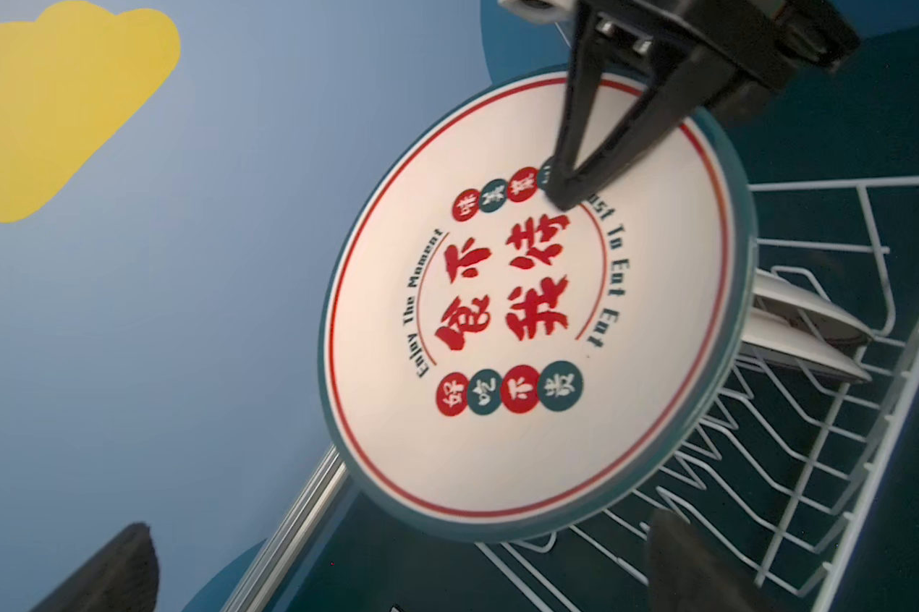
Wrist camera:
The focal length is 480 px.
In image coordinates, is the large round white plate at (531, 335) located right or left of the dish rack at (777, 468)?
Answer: Left
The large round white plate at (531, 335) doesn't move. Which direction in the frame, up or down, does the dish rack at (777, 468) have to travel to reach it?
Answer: Up
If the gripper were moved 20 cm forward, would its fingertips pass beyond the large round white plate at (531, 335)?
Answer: Yes
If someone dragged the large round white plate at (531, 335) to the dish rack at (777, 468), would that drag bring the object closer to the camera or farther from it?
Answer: Farther
